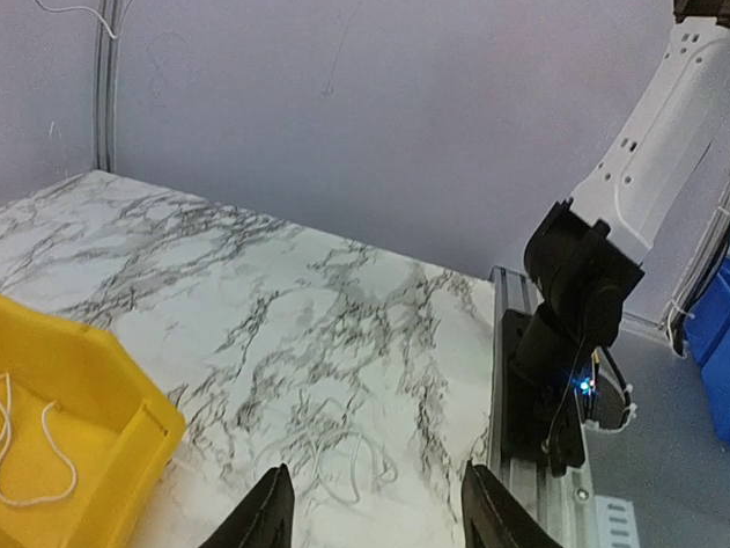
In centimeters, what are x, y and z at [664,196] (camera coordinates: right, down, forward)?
(20.6, -5.5, 21.1)

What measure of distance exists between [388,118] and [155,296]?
346 mm

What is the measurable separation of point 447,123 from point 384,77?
0.099 metres

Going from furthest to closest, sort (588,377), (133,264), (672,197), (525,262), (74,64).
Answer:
(74,64) > (133,264) > (588,377) > (525,262) > (672,197)

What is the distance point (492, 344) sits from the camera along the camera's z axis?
356mm

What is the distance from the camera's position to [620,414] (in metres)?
0.295

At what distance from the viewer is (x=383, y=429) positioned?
0.249 m

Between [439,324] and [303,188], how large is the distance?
0.299m

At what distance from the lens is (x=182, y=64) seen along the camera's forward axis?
1.688ft

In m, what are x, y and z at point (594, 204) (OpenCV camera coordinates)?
(0.163, -0.050, 0.243)

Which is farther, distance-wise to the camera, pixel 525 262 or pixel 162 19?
pixel 162 19

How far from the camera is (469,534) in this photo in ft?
0.266

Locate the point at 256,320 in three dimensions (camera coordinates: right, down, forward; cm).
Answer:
(-9.3, 3.9, 32.4)

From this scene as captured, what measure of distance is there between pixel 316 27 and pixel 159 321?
40.7 cm

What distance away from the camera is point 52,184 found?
0.499 metres

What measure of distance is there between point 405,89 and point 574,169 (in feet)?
0.774

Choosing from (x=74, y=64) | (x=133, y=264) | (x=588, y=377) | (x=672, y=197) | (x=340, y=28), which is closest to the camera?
(x=672, y=197)

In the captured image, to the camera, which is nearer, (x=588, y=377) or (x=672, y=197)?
(x=672, y=197)

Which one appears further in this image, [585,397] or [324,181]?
[324,181]

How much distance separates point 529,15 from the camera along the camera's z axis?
1.201 ft

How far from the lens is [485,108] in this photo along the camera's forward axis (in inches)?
17.11

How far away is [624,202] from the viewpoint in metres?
0.218

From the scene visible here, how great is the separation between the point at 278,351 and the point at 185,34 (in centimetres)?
52.2
